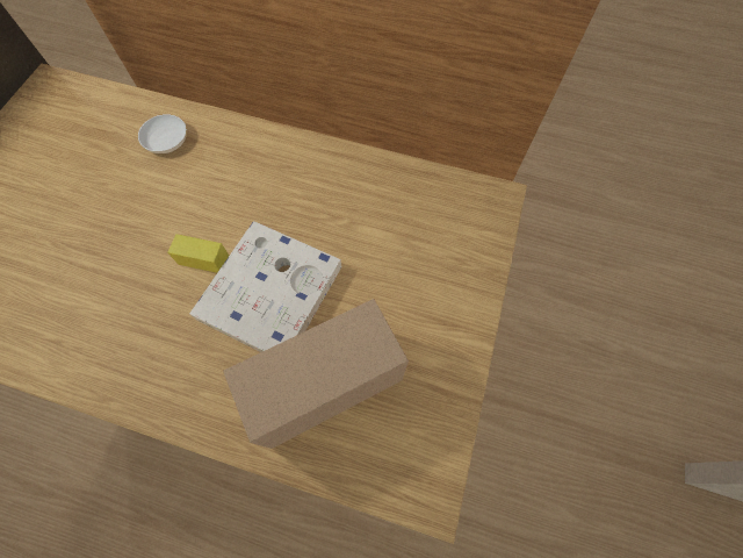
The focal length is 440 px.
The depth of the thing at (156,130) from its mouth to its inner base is 17 mm.
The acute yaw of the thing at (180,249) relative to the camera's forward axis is 78 degrees.
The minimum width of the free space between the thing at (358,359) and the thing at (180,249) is 185 mm.
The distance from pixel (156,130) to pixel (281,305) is 432 mm.
